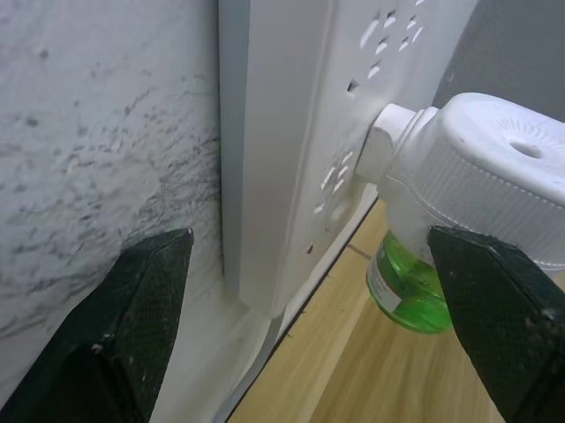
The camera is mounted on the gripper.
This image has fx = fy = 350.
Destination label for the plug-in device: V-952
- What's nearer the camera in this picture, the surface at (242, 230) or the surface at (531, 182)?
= surface at (531, 182)
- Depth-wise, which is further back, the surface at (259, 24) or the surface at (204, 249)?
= surface at (204, 249)
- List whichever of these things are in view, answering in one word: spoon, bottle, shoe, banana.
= Bottle
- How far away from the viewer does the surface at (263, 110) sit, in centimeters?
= 8.6
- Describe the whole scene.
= A white power strip rests against a pale, speckled wall beside a wood-grain surface. A white plug-in device with a green bottle of liquid beneath it is attached to the strip. Two dark gripper fingers reach in from the lower left and right.
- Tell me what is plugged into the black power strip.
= The strip is white; a white plug-in device.
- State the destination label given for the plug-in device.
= The destination label is V-952.
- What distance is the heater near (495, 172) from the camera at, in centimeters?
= 9.1
